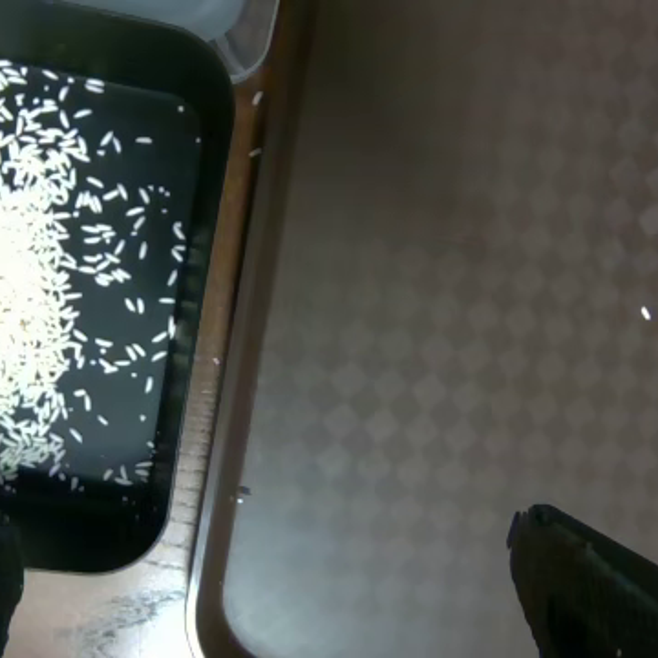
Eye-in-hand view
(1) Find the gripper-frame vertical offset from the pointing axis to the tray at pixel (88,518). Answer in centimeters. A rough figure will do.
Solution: 10 down
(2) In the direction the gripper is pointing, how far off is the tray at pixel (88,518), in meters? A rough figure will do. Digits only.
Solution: 0.11
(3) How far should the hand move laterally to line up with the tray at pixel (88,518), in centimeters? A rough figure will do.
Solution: 7 to the left
